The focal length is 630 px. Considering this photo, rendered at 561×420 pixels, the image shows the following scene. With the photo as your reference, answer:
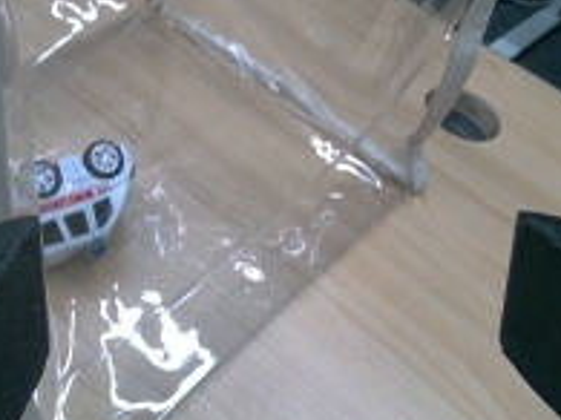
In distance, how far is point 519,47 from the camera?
169.3 cm

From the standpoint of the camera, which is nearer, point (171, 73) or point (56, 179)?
point (56, 179)

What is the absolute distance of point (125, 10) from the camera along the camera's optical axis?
386mm

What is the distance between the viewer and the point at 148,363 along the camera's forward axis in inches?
9.78

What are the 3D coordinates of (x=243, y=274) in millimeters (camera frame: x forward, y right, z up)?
(287, -18, -30)

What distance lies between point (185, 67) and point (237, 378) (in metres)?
0.193

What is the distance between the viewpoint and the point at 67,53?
0.348 meters

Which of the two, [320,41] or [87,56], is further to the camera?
[320,41]

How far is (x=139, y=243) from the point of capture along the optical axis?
283mm

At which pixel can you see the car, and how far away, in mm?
[81,197], 242 mm

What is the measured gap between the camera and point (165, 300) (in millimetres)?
268

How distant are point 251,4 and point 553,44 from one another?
5.274ft

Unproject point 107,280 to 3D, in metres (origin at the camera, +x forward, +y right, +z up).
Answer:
(0.267, -0.075, -0.031)

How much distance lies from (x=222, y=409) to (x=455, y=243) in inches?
6.12

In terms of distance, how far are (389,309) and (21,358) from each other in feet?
0.763

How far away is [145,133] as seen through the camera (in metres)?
0.325

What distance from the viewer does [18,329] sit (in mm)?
80

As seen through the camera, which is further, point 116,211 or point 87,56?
point 87,56
